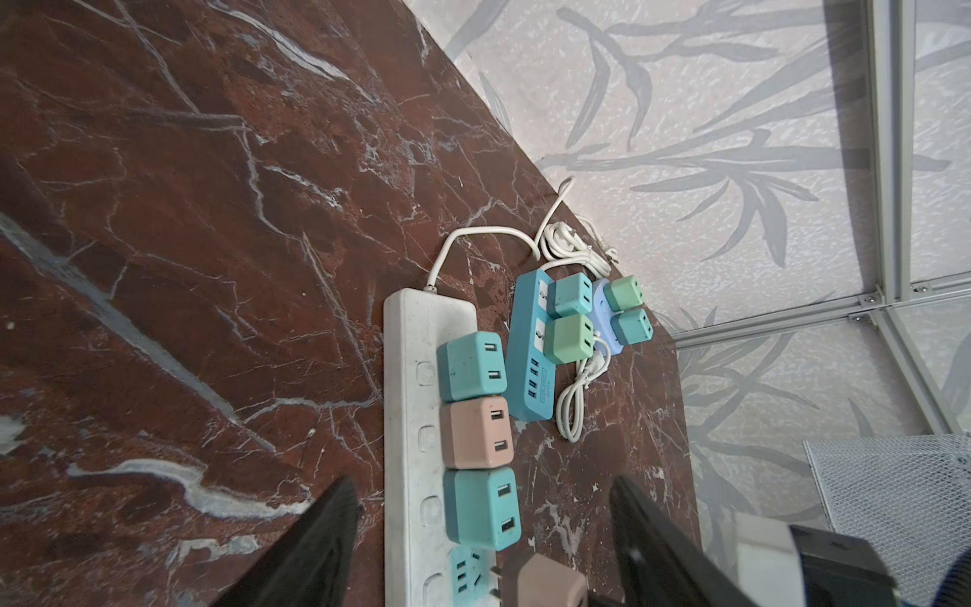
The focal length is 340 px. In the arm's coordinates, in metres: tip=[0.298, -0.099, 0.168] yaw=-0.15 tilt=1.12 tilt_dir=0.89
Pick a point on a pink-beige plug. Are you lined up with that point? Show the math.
Pink-beige plug: at (548, 580)
Going straight down, the gripper lands at: (275, 484)
Error right in the image ≈ 0.119 m
Error up in the image ≈ -0.048 m
Image right, in the arm's axes = (cos(yaw), sin(yaw)) = (cos(-0.15), sin(-0.15)) = (0.989, -0.149)
Image up, in the arm's axes = (-sin(yaw), cos(yaw)) = (0.149, 0.989)
Move = error right × image right + error up × image up = 0.119 × (0.989, -0.149) + (-0.048) × (0.149, 0.989) = (0.111, -0.065) m
Goal = tip + move = (0.298, -0.099) + (0.111, -0.065) = (0.409, -0.164) m
Length of the move = √(0.111² + (-0.065)²) = 0.129 m
Lined up (within 0.02 m)? 0.129 ≥ 0.02, so no
